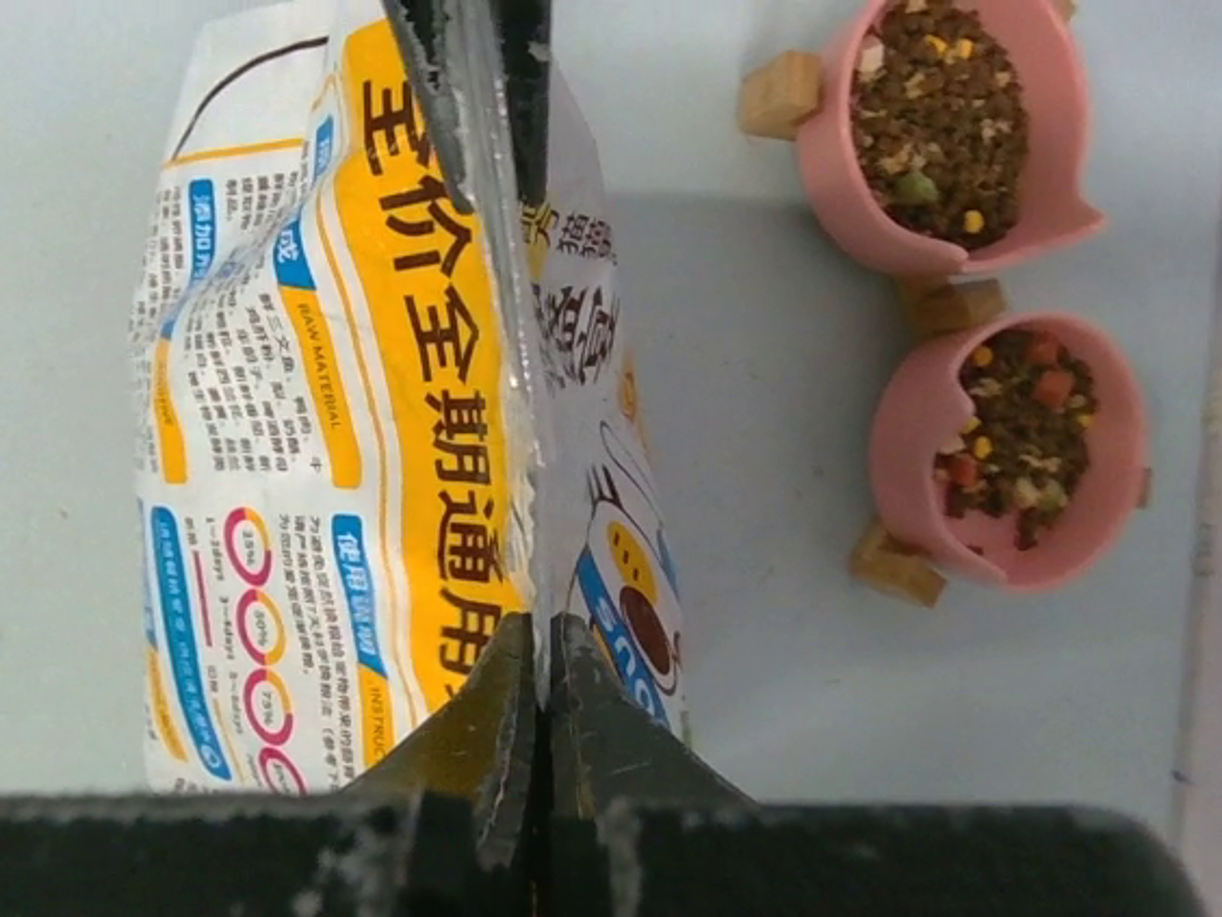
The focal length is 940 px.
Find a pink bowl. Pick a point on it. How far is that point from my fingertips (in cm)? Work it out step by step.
Where the fingertips would meet: at (546, 631), depth ≈ 14.9 cm
Pink bowl: at (928, 406), depth ≈ 40.2 cm
Ahead = object depth - fingertip depth = 40.2 - 14.9 = 25.3 cm
Right of the fingertips ≈ 16.4 cm
Down from the fingertips ≈ -6.8 cm
Distance = sqrt(ahead^2 + right^2 + down^2) = sqrt(25.3^2 + 16.4^2 + (-6.8)^2) = 30.9 cm
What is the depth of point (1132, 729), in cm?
53.8
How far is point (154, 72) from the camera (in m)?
0.344
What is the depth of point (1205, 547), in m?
0.541
